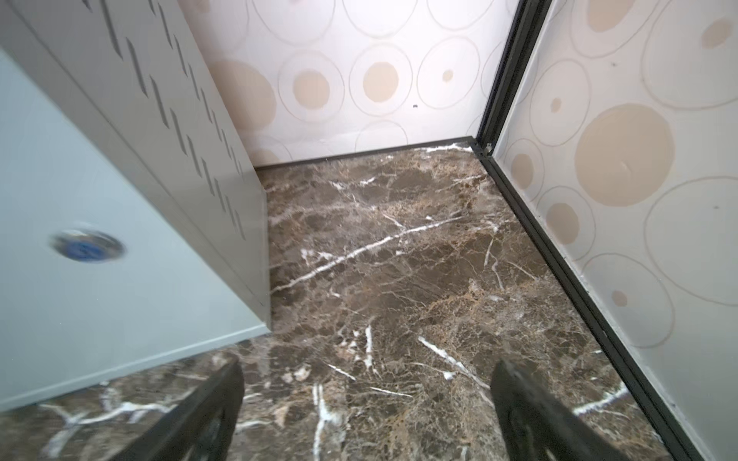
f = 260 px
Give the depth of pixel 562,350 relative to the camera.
It's 26.2 centimeters away.
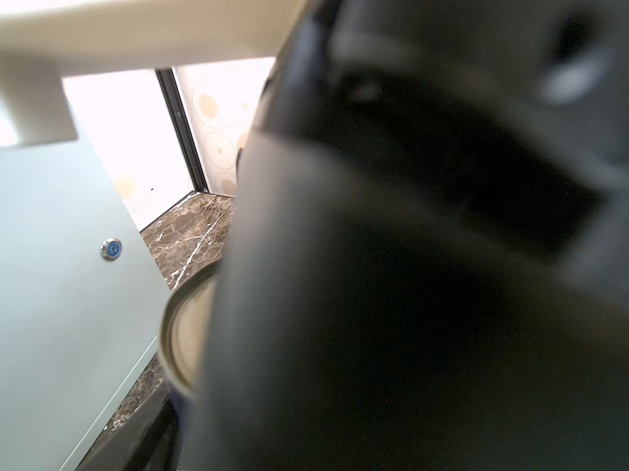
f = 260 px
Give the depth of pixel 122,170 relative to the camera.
It's 58.8 centimeters away.
